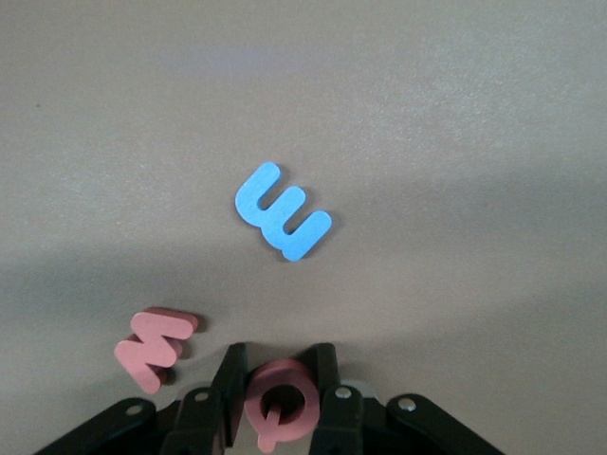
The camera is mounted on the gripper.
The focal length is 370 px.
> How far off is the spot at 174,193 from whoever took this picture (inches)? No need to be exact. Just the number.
6
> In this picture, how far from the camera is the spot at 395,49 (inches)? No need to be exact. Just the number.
6
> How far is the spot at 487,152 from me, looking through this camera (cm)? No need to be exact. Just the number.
15
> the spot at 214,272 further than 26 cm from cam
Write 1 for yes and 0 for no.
0
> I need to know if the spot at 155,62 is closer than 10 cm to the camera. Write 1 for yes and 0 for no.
0
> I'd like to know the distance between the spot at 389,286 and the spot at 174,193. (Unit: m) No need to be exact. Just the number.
0.10
